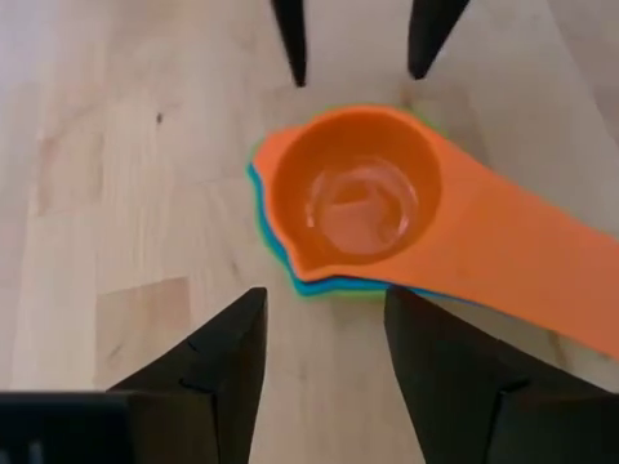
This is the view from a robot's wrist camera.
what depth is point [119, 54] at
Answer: ~249mm
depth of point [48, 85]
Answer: ~255mm
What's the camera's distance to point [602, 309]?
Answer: ~114mm
